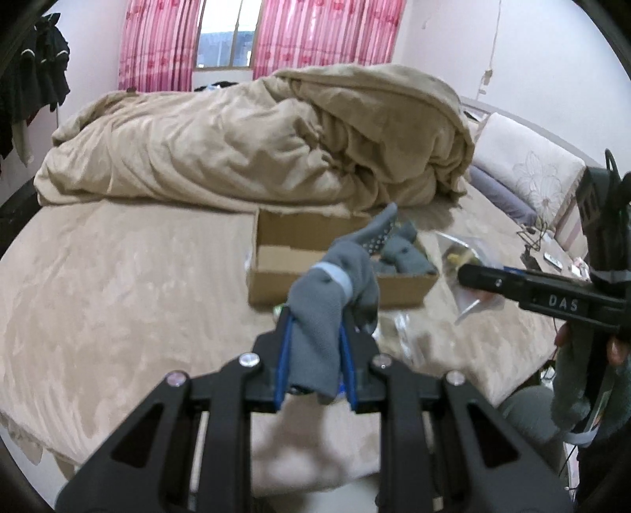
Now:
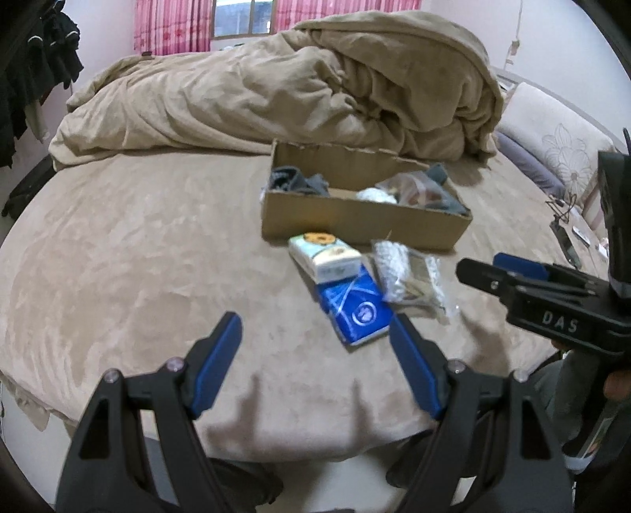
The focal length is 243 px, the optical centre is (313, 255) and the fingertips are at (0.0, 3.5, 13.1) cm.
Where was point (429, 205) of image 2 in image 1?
[399, 269]
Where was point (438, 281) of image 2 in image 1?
[406, 338]
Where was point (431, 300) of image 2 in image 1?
[400, 356]
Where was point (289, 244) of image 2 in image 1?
[273, 312]
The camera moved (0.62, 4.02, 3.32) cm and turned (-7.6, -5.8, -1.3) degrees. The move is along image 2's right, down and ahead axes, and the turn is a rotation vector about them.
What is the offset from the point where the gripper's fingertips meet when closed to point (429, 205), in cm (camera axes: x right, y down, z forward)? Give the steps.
In image 1: (399, 269)
Lens distortion: too large to triangulate
Depth ≈ 27.0 cm
Right of the camera ≈ 14.3 cm
Down from the camera ≈ -6.1 cm
Offset = (right, down, depth) - fingertips = (14.3, -6.1, 27.0) - (0.0, 3.5, 13.1) = (14.3, -9.6, 13.9) cm
Between the fingers? no
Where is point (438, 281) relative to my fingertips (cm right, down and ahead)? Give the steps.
In image 1: (406, 338)
Lens distortion: too large to triangulate
Depth ≈ 22.3 cm
Right of the camera ≈ 12.7 cm
Down from the camera ≈ 2.6 cm
Offset = (right, down, depth) - fingertips = (12.7, 2.6, 22.3) - (0.0, 3.5, 13.1) = (12.7, -0.9, 9.2) cm
Between the fingers? no
